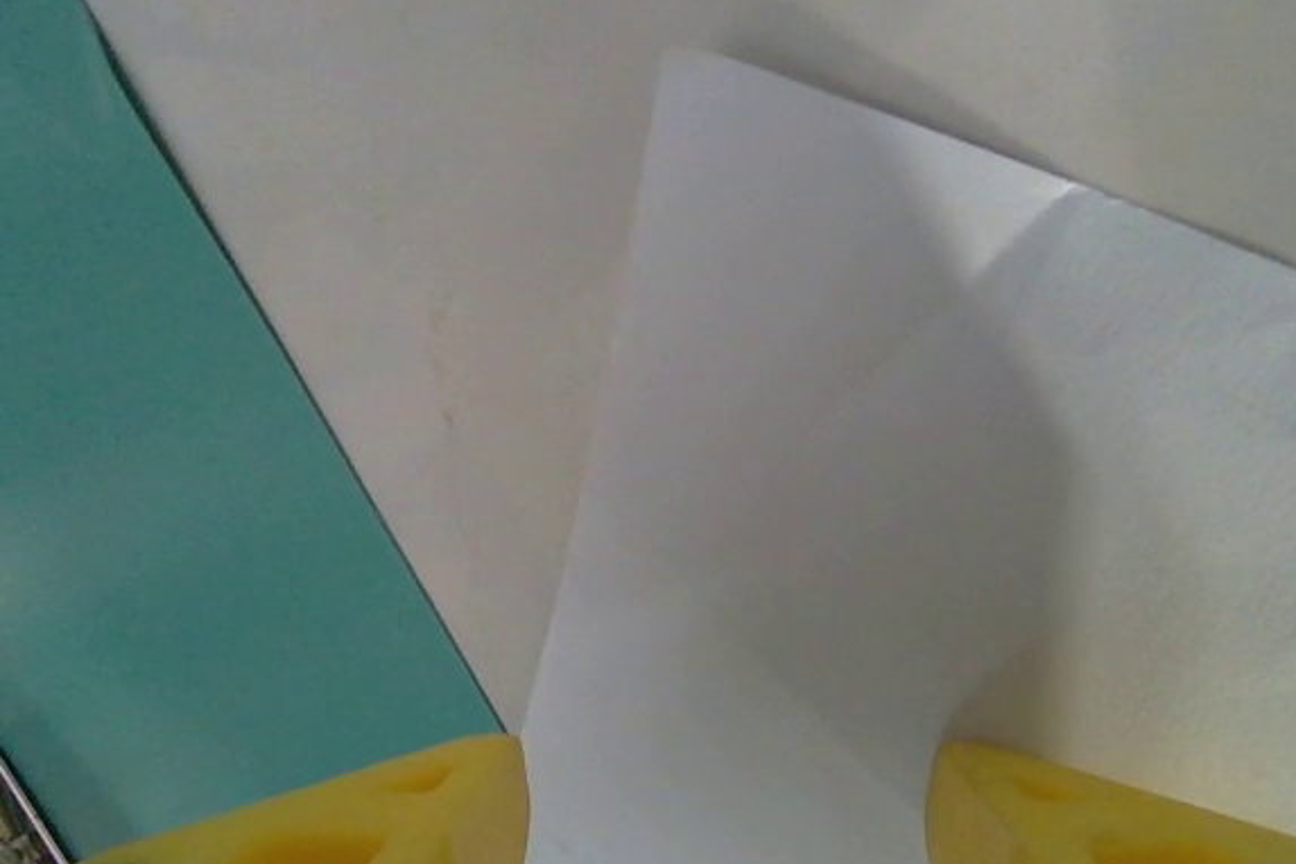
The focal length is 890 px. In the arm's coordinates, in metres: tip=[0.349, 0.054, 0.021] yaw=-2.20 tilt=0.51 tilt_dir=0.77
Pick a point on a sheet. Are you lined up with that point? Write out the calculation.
Sheet: pixel (792, 485)
Where the gripper would land: (770, 730)
Gap right in the image ≈ 0.001 m
Gap up in the image ≈ 0.031 m
Image right, in the arm's axes = (cos(yaw), sin(yaw)) = (cos(-2.20), sin(-2.20)) = (-0.589, -0.808)
Image up, in the arm's axes = (-sin(yaw), cos(yaw)) = (0.808, -0.589)
Move = gap right × image right + gap up × image up = 0.001 × (-0.589, -0.808) + 0.031 × (0.808, -0.589) = (0.024, -0.019) m
New position = tip + move = (0.349, 0.054) + (0.024, -0.019) = (0.373, 0.035) m
Distance to move = √(0.024² + (-0.019)²) = 0.031 m
Lined up (within 0.02 m)? 0.031 ≥ 0.02, so no
